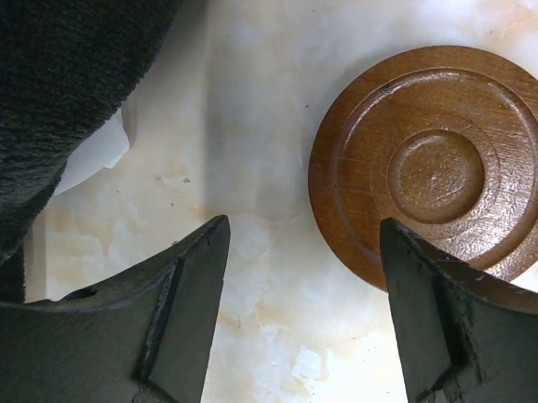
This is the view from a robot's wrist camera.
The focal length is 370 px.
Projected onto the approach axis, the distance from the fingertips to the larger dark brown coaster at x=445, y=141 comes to 0.030 metres.
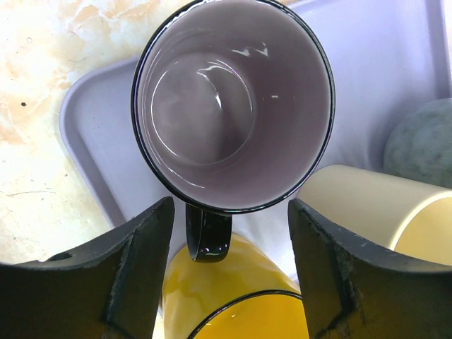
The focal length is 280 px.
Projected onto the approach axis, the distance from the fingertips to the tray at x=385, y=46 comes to 0.146 metres.
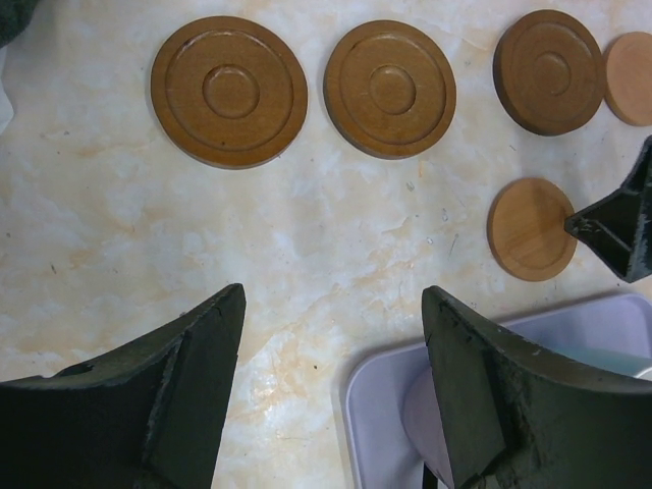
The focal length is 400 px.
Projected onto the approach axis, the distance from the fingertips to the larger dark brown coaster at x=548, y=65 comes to 0.267 metres.
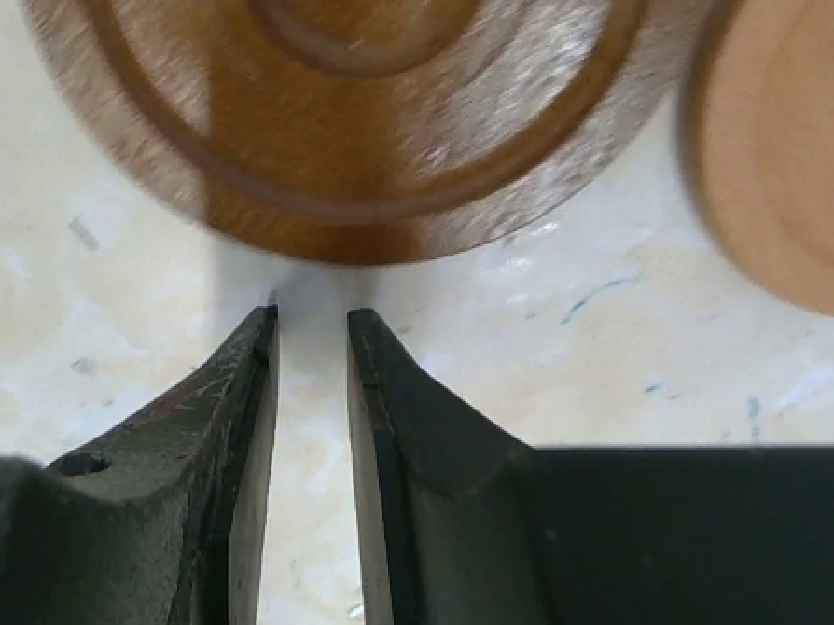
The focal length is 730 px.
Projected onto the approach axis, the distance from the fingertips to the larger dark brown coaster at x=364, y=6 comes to 0.021 metres.
